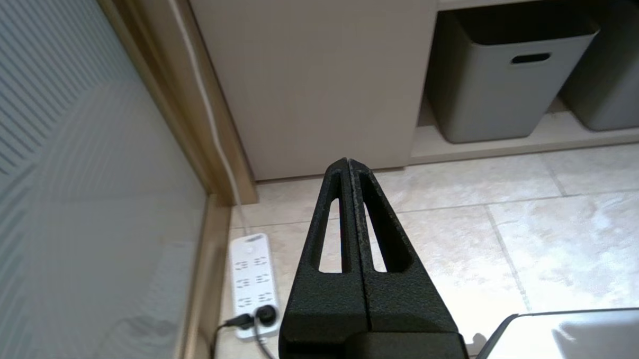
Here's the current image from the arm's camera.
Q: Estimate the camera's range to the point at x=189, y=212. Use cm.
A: 68.3 centimetres
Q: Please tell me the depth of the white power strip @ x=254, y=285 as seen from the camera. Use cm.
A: 74.0 centimetres
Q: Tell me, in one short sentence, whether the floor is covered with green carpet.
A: No, the floor is covered with light-coloured tiles.
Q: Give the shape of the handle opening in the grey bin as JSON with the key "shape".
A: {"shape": "rounded slot"}
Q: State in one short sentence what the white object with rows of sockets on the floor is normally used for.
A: It is used to power several electrical devices from one outlet.
